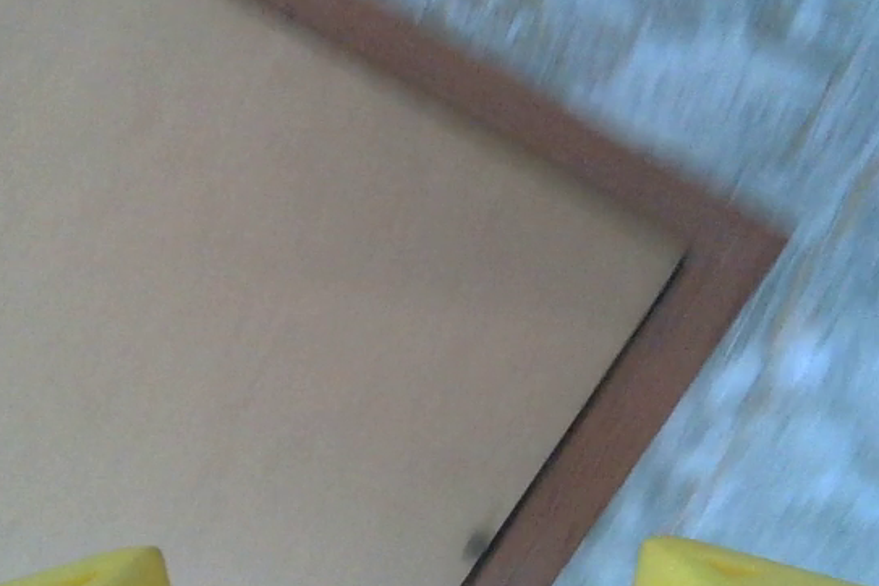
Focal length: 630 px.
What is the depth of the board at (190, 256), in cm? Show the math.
Actual size ≈ 19.0 cm
Opposite edges: (13, 576), (310, 41)
Size in pixels = √((310 - 13)² + (576 - 41)²) = 612 px
Distance from the camera = focal length × actual size / size in pixels = 630 × 19.0 / 612 = 19.6 cm
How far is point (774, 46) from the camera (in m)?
0.154
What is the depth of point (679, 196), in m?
0.159
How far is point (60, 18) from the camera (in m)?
0.196
